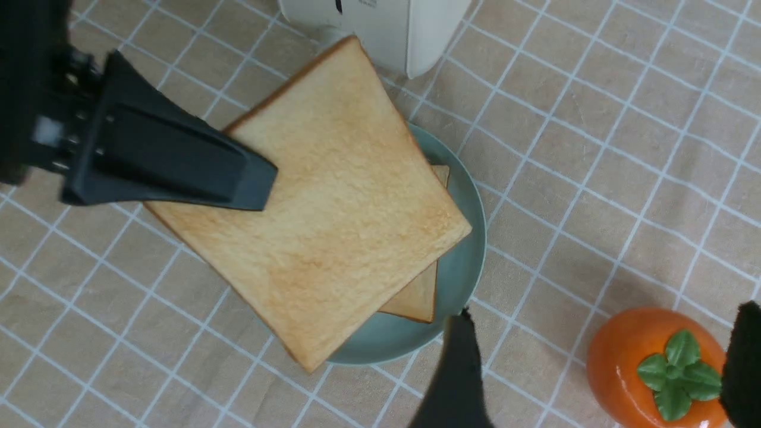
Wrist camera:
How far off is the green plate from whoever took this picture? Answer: Roughly 38.6 centimetres
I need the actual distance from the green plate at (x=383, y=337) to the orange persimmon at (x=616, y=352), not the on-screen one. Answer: Roughly 15.3 centimetres
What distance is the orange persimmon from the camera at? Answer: Roughly 33.4 centimetres
